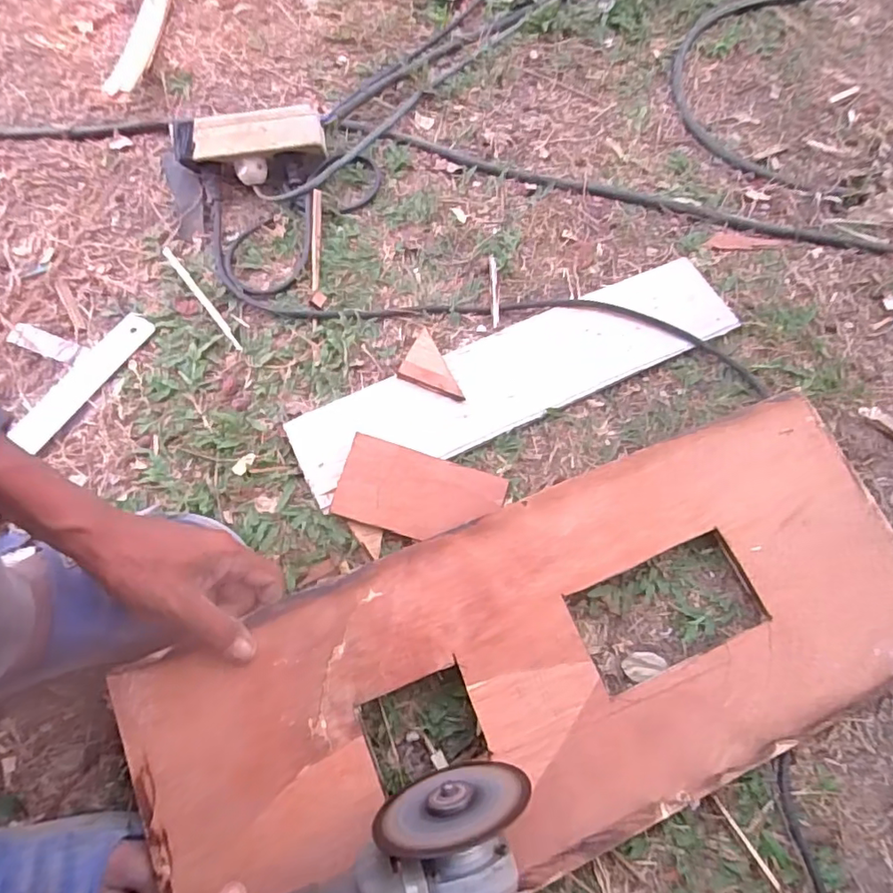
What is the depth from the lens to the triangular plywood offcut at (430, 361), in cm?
55.0
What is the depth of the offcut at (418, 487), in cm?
50.5
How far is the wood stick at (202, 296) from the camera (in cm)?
59.8
